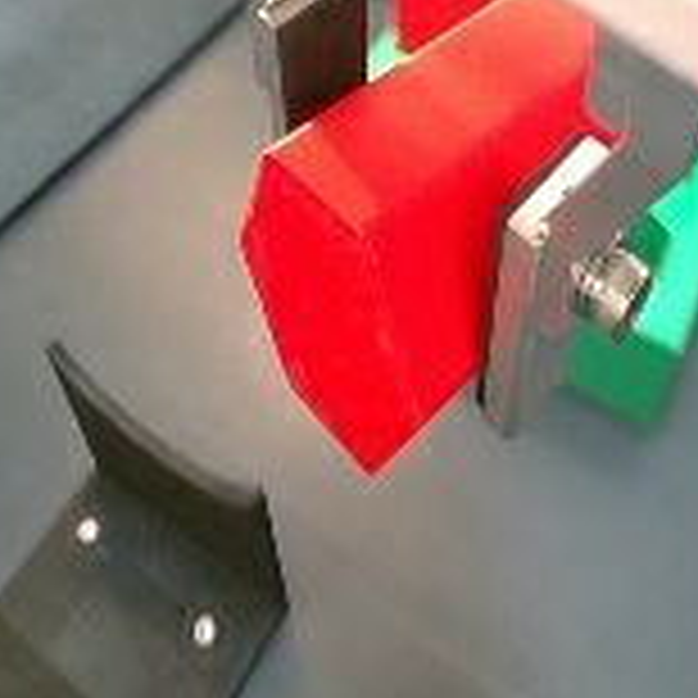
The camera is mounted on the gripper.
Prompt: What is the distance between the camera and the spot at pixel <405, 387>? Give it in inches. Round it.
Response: 5 in

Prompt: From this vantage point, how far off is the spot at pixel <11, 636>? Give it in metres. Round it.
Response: 0.32 m

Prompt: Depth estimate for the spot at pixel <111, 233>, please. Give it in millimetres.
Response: 475 mm

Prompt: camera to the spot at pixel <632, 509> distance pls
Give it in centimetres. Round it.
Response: 34 cm

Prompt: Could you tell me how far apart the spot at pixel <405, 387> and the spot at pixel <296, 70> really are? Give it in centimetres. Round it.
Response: 6 cm

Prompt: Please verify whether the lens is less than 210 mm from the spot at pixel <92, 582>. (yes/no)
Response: No

